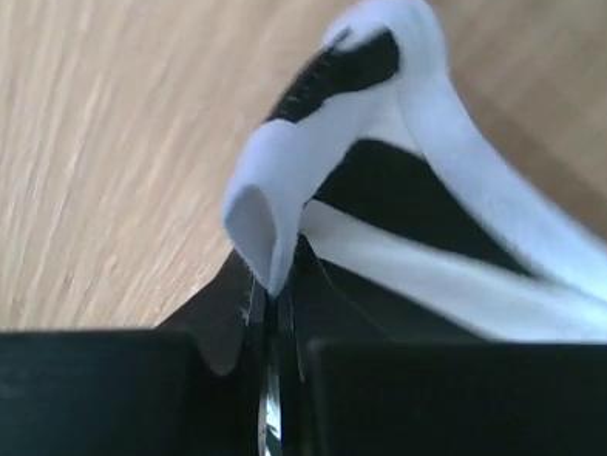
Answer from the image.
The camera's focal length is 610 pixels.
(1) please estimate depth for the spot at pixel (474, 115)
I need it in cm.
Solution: 17 cm.
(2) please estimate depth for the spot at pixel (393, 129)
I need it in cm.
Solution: 17 cm.
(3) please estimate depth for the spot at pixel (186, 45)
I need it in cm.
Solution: 22 cm.
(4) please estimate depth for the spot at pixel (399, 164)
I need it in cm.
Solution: 17 cm.
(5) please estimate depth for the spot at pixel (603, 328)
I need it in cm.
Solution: 16 cm.
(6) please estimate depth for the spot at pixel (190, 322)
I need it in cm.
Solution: 9 cm.
